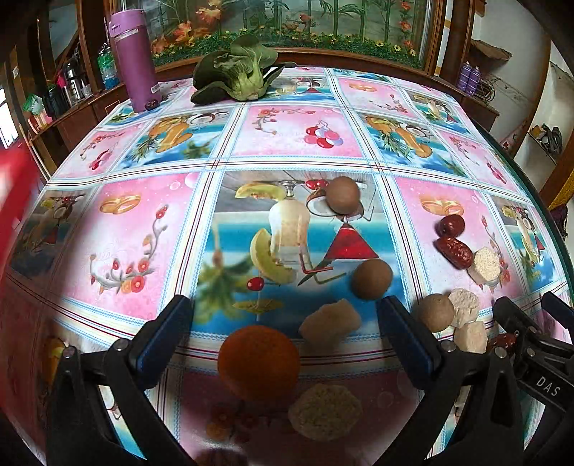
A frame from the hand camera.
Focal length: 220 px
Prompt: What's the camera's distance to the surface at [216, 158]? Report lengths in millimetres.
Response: 180 mm.

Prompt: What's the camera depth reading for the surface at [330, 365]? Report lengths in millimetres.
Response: 90 mm.

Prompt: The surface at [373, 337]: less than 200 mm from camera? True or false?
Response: True.

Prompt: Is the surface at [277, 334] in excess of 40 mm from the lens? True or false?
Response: True.

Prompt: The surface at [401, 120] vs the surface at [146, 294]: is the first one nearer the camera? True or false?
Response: False.

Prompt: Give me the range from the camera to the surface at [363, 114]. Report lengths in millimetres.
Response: 247 mm.

